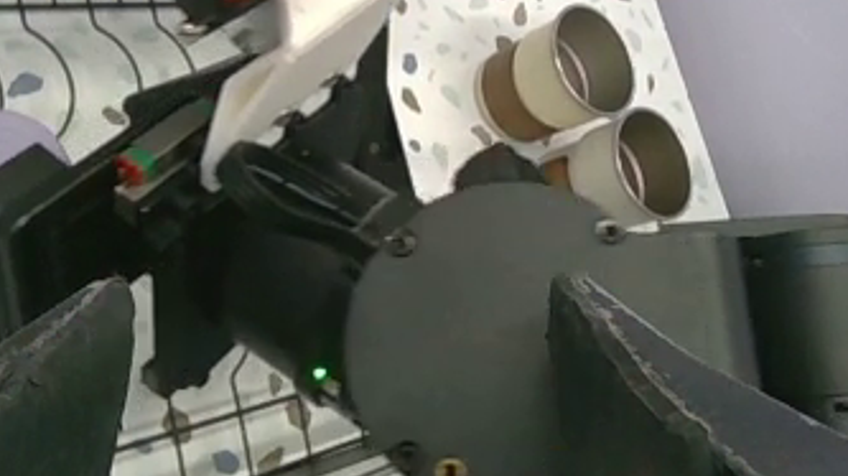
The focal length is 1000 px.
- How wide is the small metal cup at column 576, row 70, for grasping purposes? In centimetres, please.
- 6.6 centimeters.
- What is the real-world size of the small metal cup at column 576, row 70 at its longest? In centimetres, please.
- 10.5 centimeters.
